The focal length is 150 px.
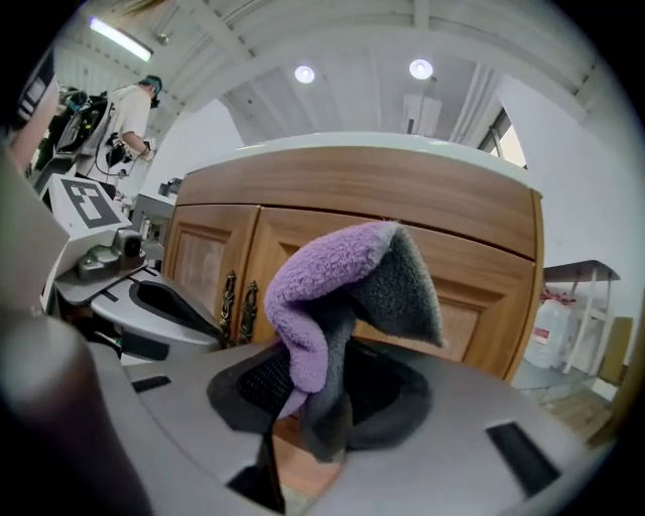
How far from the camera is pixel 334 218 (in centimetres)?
12.4

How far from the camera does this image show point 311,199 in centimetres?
13.3

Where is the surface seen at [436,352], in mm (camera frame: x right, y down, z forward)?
(92, 73, 94)

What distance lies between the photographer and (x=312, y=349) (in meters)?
0.070

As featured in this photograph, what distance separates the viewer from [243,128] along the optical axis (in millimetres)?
3106

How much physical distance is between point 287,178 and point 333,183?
0.051m

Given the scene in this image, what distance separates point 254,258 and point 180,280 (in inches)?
8.13

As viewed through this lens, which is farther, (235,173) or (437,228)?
(235,173)

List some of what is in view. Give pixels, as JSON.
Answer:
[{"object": "cabinet", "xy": [475, 247]}, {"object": "person", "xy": [131, 112]}, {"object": "cloth", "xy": [328, 292]}]

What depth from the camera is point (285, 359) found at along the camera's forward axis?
7.5 cm

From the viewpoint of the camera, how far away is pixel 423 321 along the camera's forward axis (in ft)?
0.213

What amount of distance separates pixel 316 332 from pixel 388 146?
0.530 feet

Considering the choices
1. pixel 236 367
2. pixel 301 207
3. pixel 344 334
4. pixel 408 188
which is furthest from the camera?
pixel 301 207

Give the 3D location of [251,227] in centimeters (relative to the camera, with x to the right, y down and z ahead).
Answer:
(-7.6, -3.7, 15.4)

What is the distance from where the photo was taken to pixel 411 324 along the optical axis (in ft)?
0.233

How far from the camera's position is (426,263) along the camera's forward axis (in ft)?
0.323

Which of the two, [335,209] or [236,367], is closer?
[236,367]

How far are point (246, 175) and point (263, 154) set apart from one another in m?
0.035
